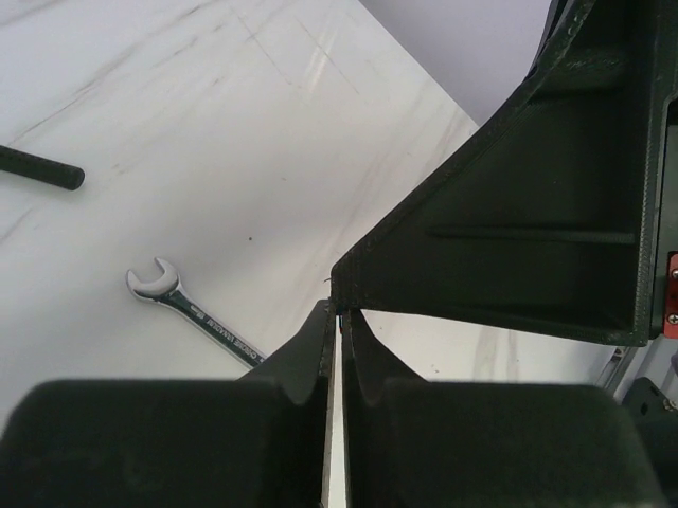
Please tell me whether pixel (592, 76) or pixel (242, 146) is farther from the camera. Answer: pixel (242, 146)
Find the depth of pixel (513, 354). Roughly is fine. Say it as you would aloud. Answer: forty centimetres
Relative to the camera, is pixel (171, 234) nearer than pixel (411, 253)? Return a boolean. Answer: false
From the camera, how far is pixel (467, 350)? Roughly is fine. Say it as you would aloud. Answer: thirty-eight centimetres
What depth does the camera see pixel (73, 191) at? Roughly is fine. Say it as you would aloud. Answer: thirty-one centimetres
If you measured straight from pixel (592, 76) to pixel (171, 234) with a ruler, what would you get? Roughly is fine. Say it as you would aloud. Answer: thirty centimetres
